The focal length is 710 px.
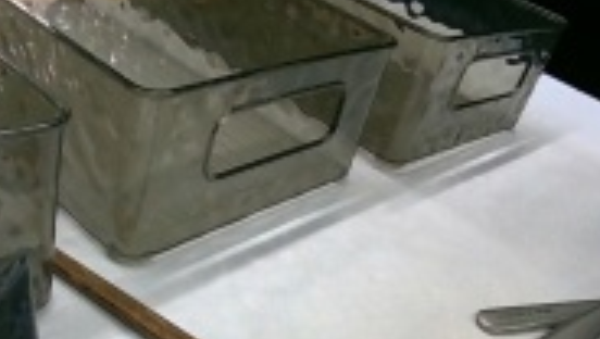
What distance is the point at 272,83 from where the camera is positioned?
0.274 meters

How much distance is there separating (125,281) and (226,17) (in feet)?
0.728

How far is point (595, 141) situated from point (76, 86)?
1.248ft

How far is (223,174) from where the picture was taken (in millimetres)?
286

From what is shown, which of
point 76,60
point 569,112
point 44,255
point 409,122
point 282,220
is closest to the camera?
point 44,255

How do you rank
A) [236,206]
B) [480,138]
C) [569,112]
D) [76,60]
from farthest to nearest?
1. [569,112]
2. [480,138]
3. [236,206]
4. [76,60]

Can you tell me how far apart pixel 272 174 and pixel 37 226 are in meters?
0.116

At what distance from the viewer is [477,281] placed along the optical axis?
32.8 cm

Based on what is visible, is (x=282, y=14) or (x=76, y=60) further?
(x=282, y=14)

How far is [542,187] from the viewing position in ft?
1.408

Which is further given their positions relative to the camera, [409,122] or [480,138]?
[480,138]

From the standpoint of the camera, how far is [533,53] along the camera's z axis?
44.2 cm

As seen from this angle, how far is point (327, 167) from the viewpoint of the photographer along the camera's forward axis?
0.352 m

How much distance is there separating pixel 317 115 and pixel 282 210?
5.0cm

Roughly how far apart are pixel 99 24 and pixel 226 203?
0.234 m

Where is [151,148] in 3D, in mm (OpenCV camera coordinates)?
(-53, -7, 252)

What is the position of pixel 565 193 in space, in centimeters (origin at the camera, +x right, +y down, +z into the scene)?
(15.8, 1.5, 42.8)

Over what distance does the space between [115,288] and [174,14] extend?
0.258 metres

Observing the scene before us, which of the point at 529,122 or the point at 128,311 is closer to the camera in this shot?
the point at 128,311

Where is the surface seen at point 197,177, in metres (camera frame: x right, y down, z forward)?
(-0.040, 0.003, 0.274)

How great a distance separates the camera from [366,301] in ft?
0.969

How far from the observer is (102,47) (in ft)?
1.471

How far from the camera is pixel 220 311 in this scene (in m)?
0.268
